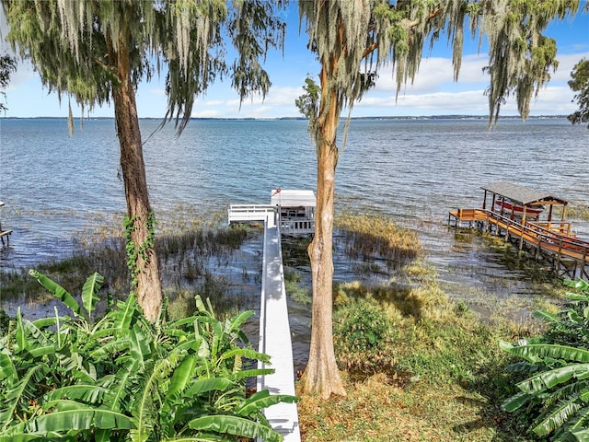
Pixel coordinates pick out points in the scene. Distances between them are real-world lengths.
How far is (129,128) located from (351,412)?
24.3ft

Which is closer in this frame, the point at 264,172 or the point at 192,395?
the point at 192,395

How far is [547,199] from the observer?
2166 centimetres

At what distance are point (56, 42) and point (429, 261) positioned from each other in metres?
15.9

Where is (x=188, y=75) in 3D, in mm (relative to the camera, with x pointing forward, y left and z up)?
(9336, 2387, 3255)

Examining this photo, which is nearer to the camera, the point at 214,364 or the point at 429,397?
the point at 214,364

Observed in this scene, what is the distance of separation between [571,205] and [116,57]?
33.0m

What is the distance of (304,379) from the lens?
8195 millimetres

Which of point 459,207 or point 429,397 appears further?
point 459,207

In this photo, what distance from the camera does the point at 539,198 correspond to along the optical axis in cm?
2133

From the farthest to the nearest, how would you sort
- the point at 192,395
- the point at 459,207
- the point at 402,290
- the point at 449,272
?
the point at 459,207, the point at 449,272, the point at 402,290, the point at 192,395

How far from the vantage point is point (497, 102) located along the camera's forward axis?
7.39m

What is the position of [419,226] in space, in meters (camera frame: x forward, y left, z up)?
(25.34, -7.60, -0.31)

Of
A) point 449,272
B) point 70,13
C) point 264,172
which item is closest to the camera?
point 70,13

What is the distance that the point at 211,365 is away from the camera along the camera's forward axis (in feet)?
17.4

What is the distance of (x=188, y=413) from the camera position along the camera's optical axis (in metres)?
4.34

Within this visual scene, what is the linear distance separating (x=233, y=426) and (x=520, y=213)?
75.0ft

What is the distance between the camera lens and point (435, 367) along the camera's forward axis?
28.9 feet

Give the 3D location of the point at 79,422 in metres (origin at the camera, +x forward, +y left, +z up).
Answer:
(3.63, 1.88, -1.76)

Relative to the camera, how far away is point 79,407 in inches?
149

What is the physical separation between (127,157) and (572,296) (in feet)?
29.9

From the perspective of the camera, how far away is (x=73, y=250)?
1962cm

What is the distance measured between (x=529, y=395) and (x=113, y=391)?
227 inches
